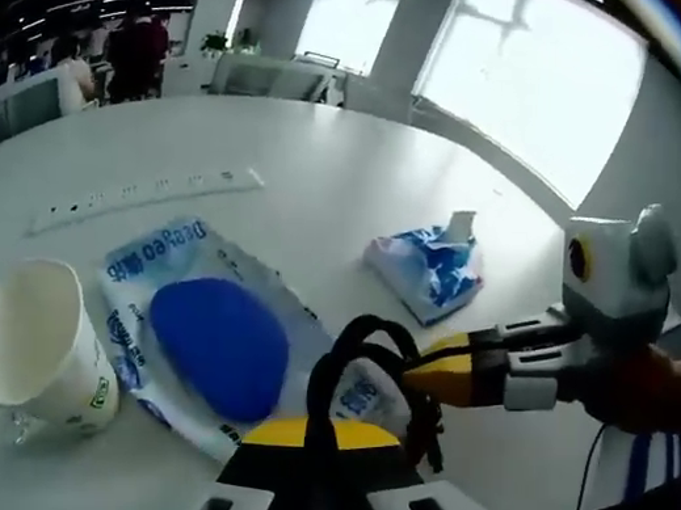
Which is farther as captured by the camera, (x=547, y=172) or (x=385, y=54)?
(x=385, y=54)

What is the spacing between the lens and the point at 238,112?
581 mm

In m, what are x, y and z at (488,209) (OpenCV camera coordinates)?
(0.330, -0.110, 0.556)

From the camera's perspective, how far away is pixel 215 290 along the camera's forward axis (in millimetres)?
200

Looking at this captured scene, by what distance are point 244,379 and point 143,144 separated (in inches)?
18.41

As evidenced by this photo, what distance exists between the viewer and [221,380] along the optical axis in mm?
154

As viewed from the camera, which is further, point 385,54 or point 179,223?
point 385,54

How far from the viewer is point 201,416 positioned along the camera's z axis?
0.446 ft

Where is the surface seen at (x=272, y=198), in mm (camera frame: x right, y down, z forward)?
(-85, -72, 339)

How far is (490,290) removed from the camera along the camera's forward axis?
336 mm

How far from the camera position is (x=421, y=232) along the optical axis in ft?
0.947

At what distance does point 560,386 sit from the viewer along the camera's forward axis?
101 mm

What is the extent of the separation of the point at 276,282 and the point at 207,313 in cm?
6.3

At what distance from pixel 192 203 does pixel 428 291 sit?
0.280 meters

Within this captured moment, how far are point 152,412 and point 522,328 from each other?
265mm

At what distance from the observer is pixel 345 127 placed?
2.149 ft

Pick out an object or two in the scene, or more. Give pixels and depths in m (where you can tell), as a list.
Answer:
- white power strip (142, 197): 0.282 m
- white paper cup (38, 349)
- blue tissue pack (431, 266): 0.266 m
- white table (322, 177): 0.413 m
- coiled black cable (365, 354)

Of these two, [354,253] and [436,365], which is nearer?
[436,365]
